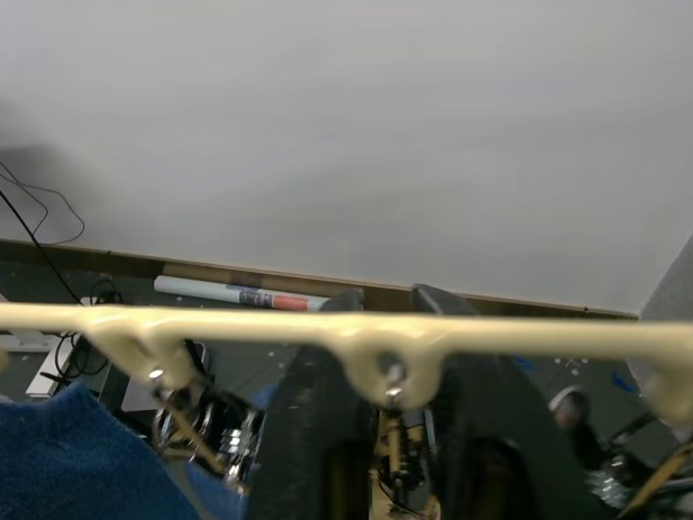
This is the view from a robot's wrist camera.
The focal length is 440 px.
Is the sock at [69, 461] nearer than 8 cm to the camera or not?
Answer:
No
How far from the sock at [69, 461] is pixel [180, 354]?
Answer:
It's about 12.1 cm.
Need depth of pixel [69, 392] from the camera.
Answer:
16.8 cm, roughly.
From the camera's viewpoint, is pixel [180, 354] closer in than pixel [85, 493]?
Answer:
Yes
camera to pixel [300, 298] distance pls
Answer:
About 113.7 cm.
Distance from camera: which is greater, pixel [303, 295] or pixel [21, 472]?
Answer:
Pixel [303, 295], it's more distant.
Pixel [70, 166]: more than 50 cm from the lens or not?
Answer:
Yes
